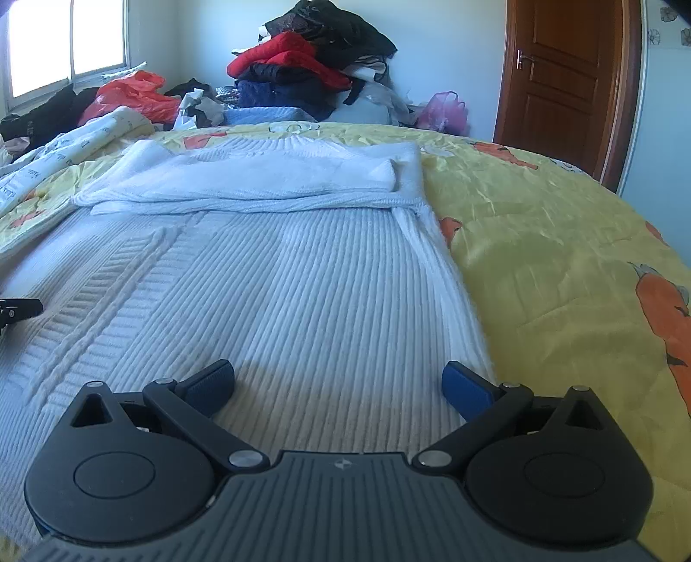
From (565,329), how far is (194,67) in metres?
3.027

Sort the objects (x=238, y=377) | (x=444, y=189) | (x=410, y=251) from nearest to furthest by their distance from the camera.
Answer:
(x=238, y=377)
(x=410, y=251)
(x=444, y=189)

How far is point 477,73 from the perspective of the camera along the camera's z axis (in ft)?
5.318

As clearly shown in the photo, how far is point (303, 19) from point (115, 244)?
180.5cm

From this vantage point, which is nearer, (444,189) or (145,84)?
(444,189)

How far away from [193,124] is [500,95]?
1929 millimetres

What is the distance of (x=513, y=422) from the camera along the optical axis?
0.227 ft

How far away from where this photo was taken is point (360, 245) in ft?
0.744

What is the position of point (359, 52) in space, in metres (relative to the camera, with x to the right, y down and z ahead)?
(0.095, -1.381, 1.499)

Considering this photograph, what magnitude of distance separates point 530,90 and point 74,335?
237.5 centimetres

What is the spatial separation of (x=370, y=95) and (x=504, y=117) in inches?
36.90

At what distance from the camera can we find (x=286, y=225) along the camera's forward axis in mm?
249

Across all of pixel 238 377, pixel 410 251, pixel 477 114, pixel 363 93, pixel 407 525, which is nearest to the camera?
pixel 407 525

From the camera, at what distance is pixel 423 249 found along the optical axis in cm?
21.6

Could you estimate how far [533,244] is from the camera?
0.243 m

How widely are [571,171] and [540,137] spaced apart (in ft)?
5.629

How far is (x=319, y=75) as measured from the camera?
1.414 metres

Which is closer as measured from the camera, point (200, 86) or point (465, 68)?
point (465, 68)

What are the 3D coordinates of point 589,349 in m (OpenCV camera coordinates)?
(0.156, 0.039, 0.156)

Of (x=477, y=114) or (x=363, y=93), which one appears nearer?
(x=363, y=93)

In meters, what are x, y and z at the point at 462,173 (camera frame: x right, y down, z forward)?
(0.155, -0.149, 0.378)

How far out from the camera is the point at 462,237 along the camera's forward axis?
24.4 centimetres

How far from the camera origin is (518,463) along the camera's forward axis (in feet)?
0.162
